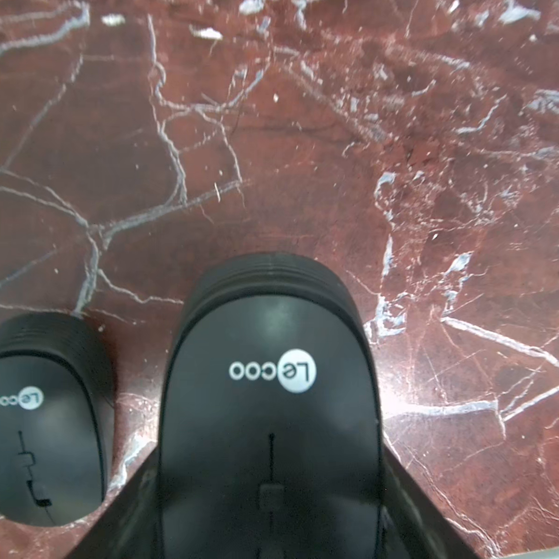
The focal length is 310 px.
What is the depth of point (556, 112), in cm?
18.9
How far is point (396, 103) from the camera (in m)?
0.179
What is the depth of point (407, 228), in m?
0.181
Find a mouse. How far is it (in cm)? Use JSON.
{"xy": [37, 392], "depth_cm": 13.5}
